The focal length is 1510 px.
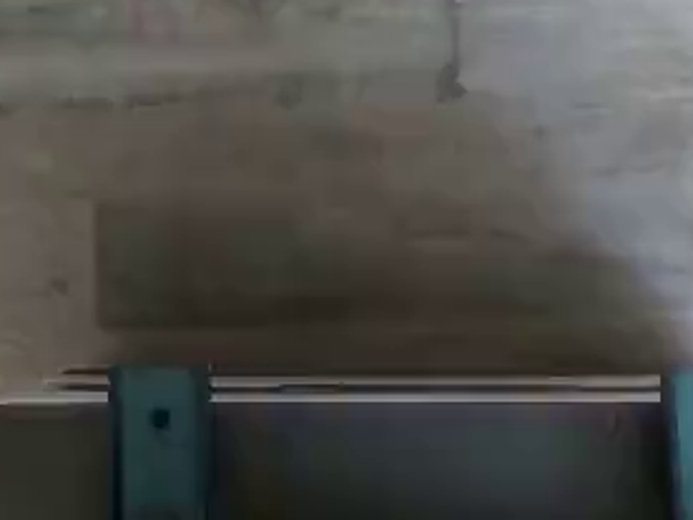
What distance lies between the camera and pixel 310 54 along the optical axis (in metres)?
0.99

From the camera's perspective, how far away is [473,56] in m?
0.99

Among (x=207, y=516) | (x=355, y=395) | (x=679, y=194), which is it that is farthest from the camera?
(x=679, y=194)

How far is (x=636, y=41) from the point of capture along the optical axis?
3.224 ft

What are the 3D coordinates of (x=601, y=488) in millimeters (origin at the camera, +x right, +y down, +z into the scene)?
(112, 100, 676)

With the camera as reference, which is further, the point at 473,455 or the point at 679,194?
the point at 679,194

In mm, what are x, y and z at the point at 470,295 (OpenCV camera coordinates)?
(82, 23, 995)

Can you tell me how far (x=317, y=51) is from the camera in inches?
38.89

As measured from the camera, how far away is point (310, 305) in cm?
99.8

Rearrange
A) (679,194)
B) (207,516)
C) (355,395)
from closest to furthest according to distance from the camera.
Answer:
(207,516)
(355,395)
(679,194)

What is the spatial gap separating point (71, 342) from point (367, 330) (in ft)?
0.64

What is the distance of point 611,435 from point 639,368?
33.0 cm

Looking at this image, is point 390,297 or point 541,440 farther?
point 390,297

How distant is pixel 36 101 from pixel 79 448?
382mm

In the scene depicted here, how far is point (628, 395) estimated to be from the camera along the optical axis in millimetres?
683

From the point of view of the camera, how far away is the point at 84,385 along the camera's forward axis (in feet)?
2.38

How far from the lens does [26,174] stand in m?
1.00

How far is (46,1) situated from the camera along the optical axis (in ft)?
3.25

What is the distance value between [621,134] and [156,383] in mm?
449

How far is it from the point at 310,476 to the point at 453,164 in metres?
0.36

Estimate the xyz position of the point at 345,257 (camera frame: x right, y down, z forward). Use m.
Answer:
(-0.001, -0.002, 0.995)

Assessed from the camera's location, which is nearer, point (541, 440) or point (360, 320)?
point (541, 440)

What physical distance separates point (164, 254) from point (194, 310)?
4.2cm
